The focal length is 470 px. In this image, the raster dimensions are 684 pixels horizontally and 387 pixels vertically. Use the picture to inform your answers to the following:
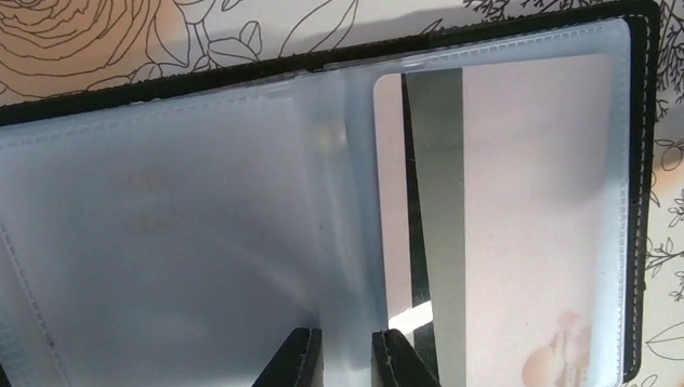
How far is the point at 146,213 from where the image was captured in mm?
81

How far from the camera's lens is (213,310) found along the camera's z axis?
0.09 meters

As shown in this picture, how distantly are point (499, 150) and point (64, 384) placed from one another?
3.74 inches

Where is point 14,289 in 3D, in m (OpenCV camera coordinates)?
(-0.055, 0.016, 0.079)

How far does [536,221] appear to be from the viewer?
0.10 meters

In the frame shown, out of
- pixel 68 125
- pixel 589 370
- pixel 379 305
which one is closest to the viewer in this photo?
pixel 68 125

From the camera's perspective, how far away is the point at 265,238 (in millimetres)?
88

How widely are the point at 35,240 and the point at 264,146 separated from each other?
0.134 feet

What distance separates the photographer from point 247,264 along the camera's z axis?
0.09 meters

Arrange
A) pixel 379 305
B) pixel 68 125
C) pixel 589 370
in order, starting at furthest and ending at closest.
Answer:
pixel 589 370 → pixel 379 305 → pixel 68 125

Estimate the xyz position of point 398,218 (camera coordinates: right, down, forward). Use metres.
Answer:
(0.011, 0.005, 0.094)

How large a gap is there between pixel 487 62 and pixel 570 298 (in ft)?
0.20

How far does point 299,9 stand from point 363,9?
0.01 metres

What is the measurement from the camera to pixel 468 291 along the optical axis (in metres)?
0.10

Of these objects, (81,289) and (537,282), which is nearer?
(81,289)

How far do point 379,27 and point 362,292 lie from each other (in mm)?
53

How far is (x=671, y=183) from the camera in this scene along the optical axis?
0.12 meters

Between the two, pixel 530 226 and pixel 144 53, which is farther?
pixel 530 226

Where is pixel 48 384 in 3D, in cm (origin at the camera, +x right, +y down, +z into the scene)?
(-5.4, 3.5, 8.5)

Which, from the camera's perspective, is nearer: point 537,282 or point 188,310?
point 188,310

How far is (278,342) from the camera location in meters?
0.09

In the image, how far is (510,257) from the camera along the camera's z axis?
10.4 cm
